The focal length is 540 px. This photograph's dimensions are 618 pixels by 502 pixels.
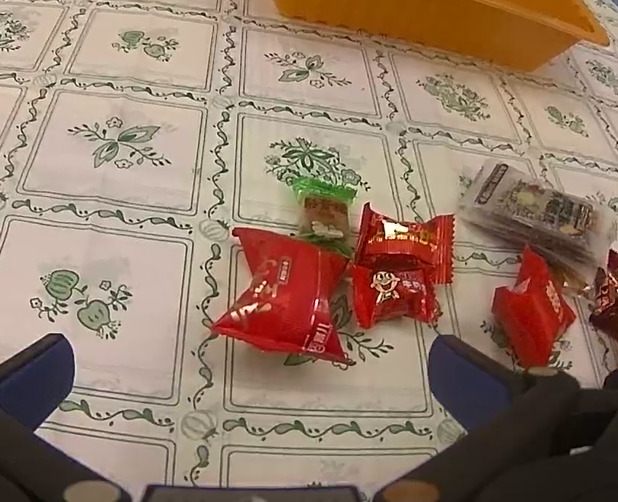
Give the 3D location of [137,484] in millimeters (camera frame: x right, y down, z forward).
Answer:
(-57, 82, 169)

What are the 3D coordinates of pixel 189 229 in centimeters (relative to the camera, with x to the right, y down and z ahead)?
(-5.2, -0.9, 23.5)

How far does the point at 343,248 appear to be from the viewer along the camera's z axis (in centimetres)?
23.8

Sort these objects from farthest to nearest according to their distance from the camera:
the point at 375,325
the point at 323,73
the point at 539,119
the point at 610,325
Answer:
the point at 539,119, the point at 323,73, the point at 610,325, the point at 375,325

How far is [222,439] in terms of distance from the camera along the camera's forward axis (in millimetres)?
188

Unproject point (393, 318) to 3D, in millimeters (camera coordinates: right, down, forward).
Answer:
(37, 30, 236)

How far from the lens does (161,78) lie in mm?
287

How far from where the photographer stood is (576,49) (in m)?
0.46

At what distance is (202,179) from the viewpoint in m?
0.25

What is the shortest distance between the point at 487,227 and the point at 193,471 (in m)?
0.19

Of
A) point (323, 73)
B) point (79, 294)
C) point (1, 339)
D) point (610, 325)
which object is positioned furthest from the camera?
point (323, 73)

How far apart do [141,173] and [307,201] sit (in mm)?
79

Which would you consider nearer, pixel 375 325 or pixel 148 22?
pixel 375 325

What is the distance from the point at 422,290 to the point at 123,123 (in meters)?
0.17

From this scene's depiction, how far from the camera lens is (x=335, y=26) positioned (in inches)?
14.20

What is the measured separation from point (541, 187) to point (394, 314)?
0.387ft

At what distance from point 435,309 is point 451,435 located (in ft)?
0.19

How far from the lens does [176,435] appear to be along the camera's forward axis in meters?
0.18

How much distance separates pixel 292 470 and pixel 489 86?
298 mm

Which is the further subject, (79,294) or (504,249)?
(504,249)

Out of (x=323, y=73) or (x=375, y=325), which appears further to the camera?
(x=323, y=73)

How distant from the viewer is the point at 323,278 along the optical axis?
0.674 ft

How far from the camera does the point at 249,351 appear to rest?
21.0 centimetres
